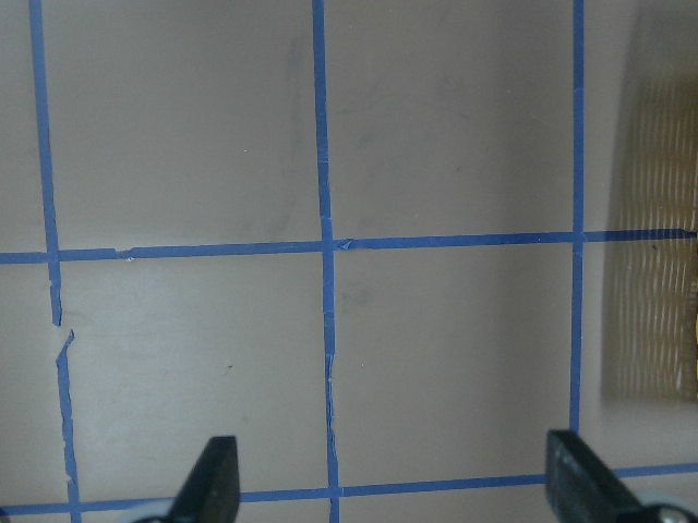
The image puts point (x=599, y=182) at a depth of 0.476 metres.
Measured in 3D, the distance from point (x=659, y=106) to point (x=478, y=27) is 0.186 metres.
The range from the camera to point (x=339, y=304) is 0.473 metres.
Relative to the camera, point (x=75, y=162) sits at a depth of 0.445 metres.
The z-distance from the camera to point (x=478, y=27) is 0.455 metres.
The scene depth at point (x=503, y=148) is 0.467 metres.
